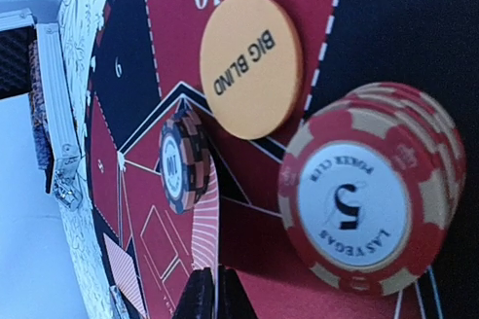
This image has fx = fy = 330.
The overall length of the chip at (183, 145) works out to 0.042 meters.
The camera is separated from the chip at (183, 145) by 0.123 meters.
